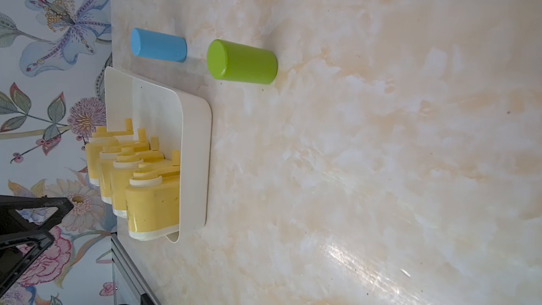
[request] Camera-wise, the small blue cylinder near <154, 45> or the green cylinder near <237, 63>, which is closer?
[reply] The green cylinder
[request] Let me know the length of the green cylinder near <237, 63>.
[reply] 6.2 centimetres
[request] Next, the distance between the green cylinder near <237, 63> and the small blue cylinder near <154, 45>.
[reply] 16.9 centimetres
